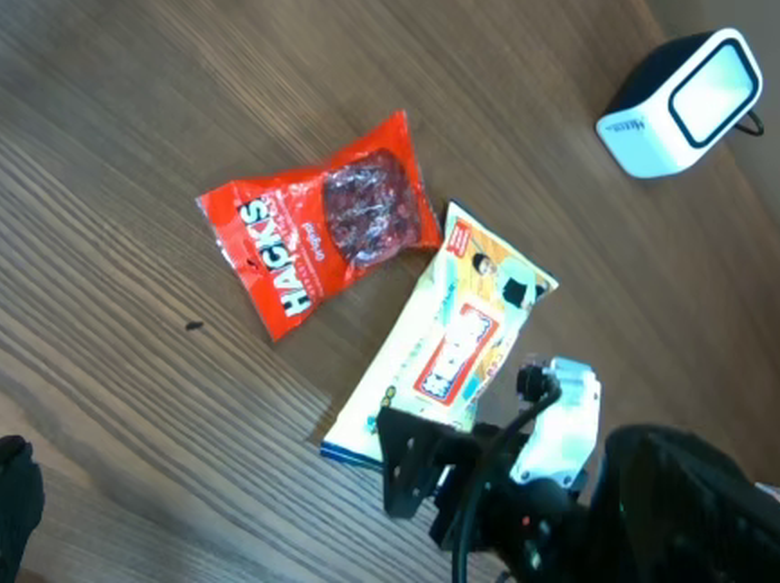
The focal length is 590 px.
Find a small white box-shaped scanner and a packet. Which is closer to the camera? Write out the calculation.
Small white box-shaped scanner: pixel (689, 90), depth ~ 51.8 cm
Packet: pixel (314, 224), depth ~ 41.0 cm
Depths: 41.0 < 51.8
Closer: packet
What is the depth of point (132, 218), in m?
0.386
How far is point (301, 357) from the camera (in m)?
0.450
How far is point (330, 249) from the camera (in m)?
0.418
